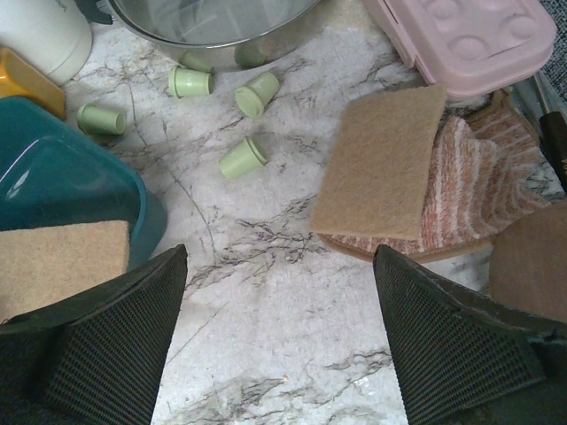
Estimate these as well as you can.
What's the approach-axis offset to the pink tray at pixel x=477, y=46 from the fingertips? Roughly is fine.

22 centimeters

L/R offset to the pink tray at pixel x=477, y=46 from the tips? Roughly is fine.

right 17 centimeters

